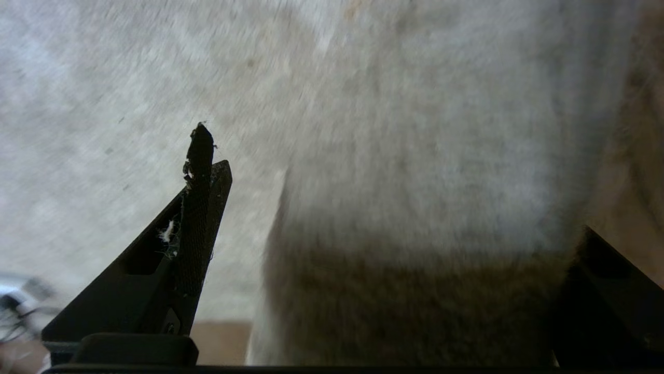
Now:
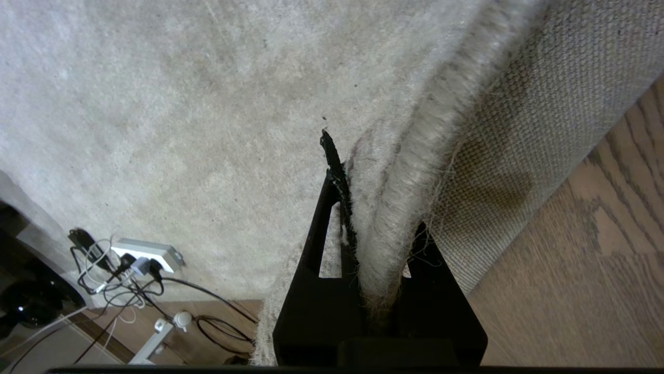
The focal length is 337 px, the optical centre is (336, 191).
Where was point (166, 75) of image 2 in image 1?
out of view
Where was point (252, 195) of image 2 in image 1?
[83, 224]
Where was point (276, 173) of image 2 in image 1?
[94, 203]
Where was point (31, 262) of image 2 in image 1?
out of view
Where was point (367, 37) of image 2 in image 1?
[112, 70]
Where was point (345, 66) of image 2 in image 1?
[107, 98]
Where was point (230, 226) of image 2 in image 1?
[77, 255]
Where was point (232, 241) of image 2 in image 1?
[86, 269]
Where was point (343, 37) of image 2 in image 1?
[92, 69]
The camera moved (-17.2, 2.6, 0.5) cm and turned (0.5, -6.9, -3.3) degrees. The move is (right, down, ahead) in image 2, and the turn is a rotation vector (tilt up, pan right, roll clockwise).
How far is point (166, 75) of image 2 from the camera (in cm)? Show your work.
Same point in image 1: out of view, so can't triangulate
Estimated depth ≈ 41.4 cm
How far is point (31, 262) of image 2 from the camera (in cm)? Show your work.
Same point in image 1: out of view, so can't triangulate
Estimated depth ≈ 119.6 cm
